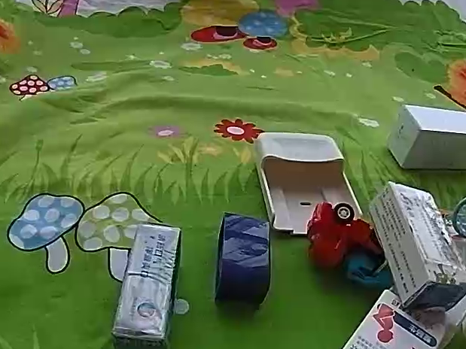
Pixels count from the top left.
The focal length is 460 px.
Give a pixel on a dark blue small box, and its distance along the optical axis in cm. If it isn't there, say "NOT_FOUND".
[243, 259], 26 cm
Give a pixel on a green cartoon-printed cloth, and its distance along the optical axis in cm. If it isn't there, say "NOT_FOUND".
[31, 142], 32 cm
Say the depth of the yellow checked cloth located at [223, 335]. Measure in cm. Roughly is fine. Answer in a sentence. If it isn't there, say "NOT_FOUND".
NOT_FOUND
